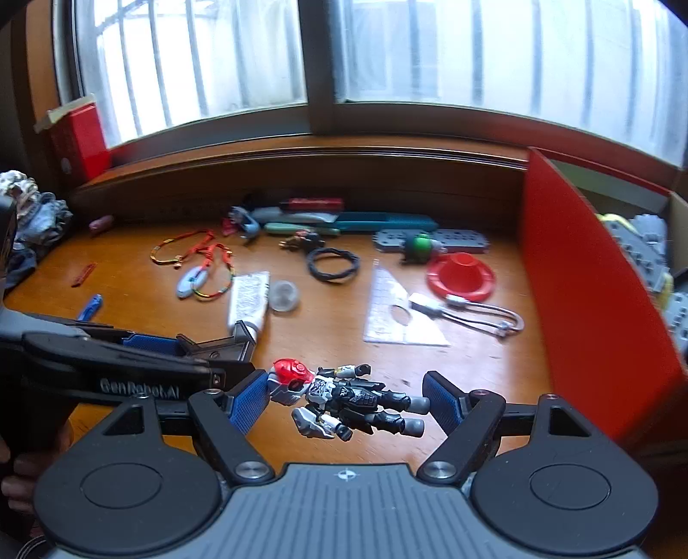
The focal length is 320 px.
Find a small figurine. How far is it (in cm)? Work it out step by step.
Location: (345, 402)
Edges: (270, 396), (429, 408)
Apparent size = √((429 - 270)² + (408 - 396)²) = 159 px
Actual size ≈ 6.4 cm
Distance from the camera = focal length · actual size / apparent size = 320 · 6.4 / 159 = 12.9 cm
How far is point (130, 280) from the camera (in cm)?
35.4
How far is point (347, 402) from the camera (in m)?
0.121
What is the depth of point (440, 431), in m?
0.190
